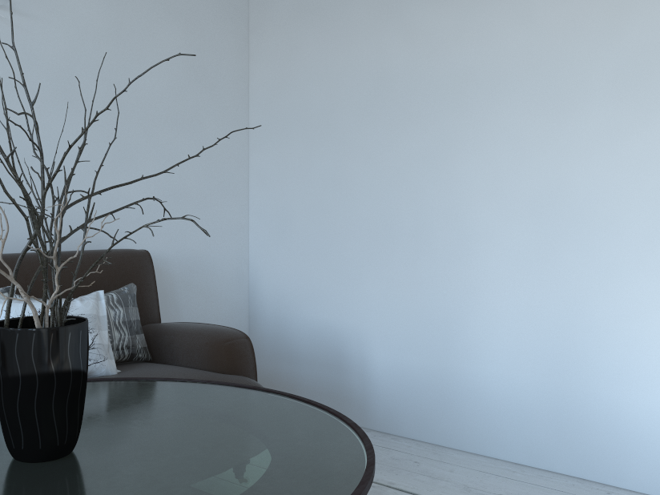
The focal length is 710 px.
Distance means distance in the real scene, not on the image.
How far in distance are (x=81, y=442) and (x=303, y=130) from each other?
2.18 meters

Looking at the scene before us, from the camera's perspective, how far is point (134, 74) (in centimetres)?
311

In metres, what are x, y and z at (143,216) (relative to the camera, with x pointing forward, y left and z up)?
(3.17, 0.82, 0.14)

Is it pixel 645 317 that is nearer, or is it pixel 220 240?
pixel 645 317

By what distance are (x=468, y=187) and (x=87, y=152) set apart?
1561 millimetres

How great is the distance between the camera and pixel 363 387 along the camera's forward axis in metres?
3.26

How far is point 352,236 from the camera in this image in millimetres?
3266

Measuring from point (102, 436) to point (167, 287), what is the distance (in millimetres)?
1758

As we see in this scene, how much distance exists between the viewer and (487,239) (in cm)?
284

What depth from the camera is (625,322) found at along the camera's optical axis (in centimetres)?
252

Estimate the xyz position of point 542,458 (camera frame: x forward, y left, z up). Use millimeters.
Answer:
(2727, -826, -820)

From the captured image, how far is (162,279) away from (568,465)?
6.23ft

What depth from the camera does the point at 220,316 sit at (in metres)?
3.55

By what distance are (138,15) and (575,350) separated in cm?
228

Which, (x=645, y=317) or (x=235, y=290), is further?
(x=235, y=290)

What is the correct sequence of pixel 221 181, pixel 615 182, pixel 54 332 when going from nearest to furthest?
pixel 54 332, pixel 615 182, pixel 221 181

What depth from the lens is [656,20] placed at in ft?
7.94

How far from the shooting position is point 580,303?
262cm

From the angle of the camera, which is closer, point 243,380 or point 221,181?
point 243,380

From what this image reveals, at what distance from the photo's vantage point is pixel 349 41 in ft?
10.6

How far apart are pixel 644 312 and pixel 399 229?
42.0 inches

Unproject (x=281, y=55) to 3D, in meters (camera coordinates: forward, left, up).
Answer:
(3.50, 0.24, 0.94)

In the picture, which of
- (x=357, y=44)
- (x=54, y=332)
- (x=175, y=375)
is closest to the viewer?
(x=54, y=332)
